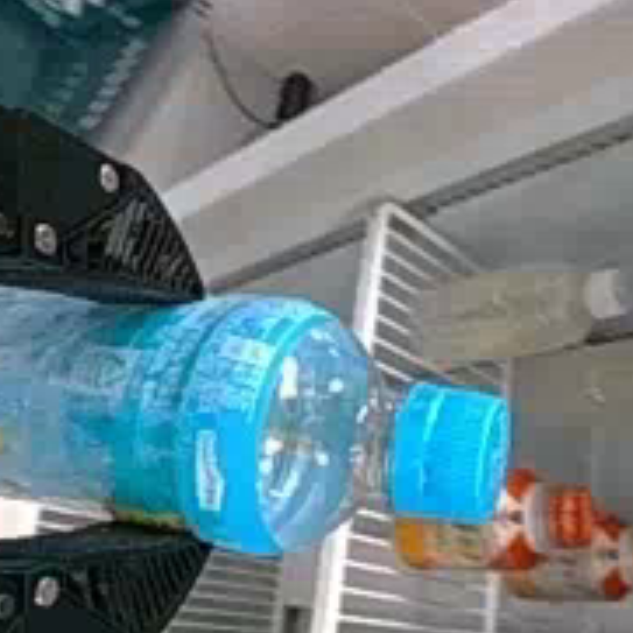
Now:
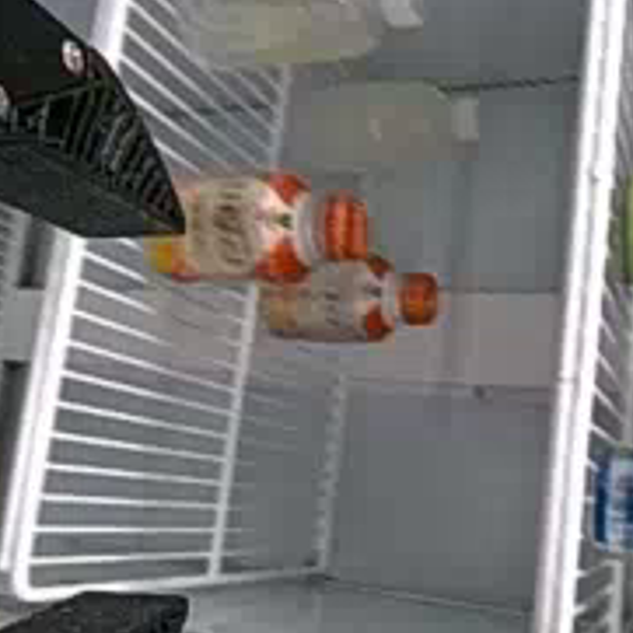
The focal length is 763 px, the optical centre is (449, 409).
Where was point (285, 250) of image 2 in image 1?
[518, 543]
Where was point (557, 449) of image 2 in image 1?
out of view
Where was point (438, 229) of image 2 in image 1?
out of view
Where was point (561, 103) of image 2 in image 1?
out of view
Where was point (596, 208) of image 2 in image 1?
out of view
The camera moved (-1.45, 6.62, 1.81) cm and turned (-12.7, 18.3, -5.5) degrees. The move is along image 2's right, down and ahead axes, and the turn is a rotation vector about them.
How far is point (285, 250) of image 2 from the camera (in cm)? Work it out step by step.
Match in image 1: (518, 543)
Lens distortion: small
With the camera's turn undone = (518, 543) rotated by (12.7, -18.3, 5.5) degrees = (266, 367)
Parallax in y = 367 - 250 = 117 px
Pixels from centre = 367 - 409 = -42 px
Depth = (focal length × move down - pixels from centre × move ahead) / parallax = (763 × 6.62 - (-42) × 1.81) / 117 = (5051.06 - (-76.02)) / 117 = 5127.08 / 117 = 43.8 cm
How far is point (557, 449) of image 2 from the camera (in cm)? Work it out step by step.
Match in image 1: out of view, so can't triangulate
Depth ≈ 30.5 cm
